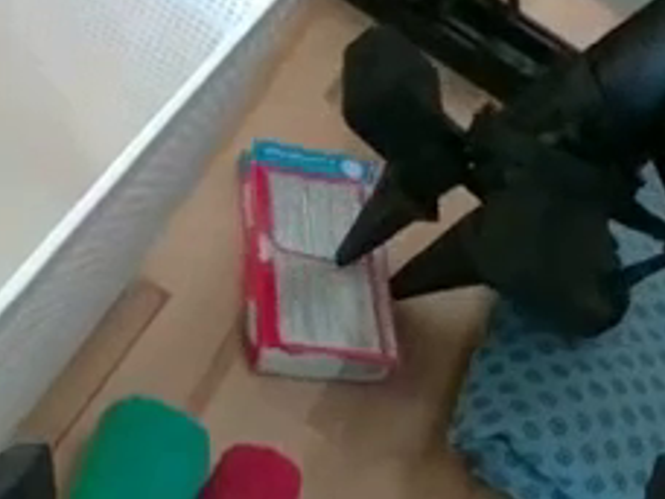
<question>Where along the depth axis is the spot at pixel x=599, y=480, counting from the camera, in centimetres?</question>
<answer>44 centimetres</answer>
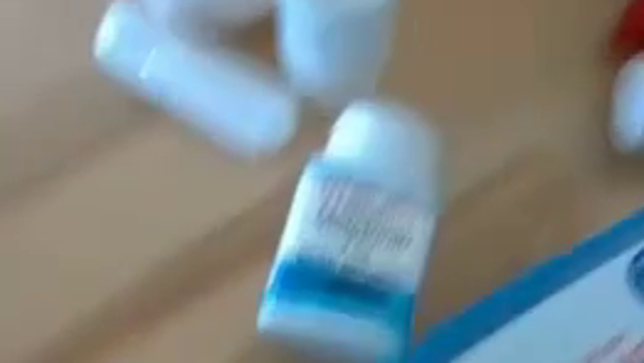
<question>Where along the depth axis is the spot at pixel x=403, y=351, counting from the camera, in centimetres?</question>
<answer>25 centimetres</answer>
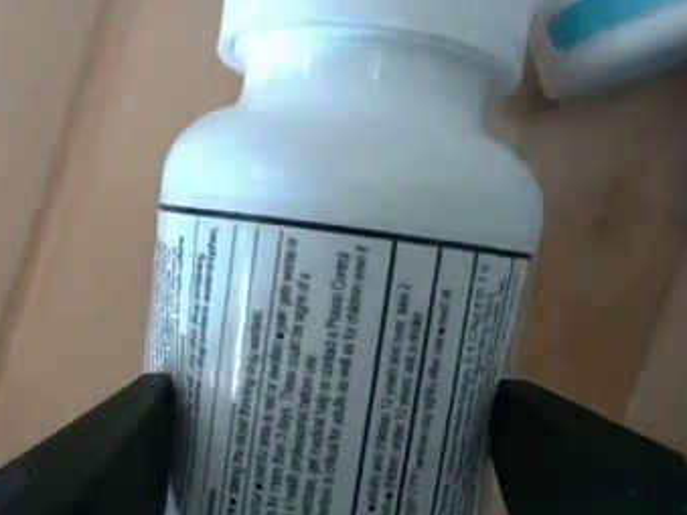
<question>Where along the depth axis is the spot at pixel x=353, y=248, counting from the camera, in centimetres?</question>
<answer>8 centimetres</answer>
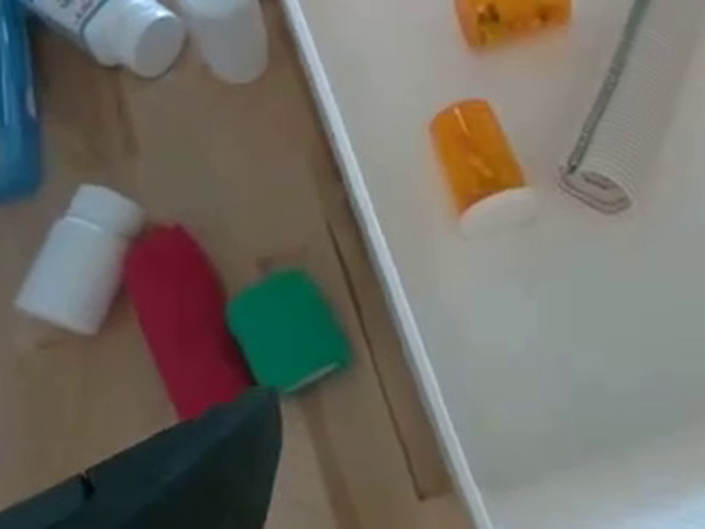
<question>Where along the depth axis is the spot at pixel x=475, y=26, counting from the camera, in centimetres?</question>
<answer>41 centimetres</answer>
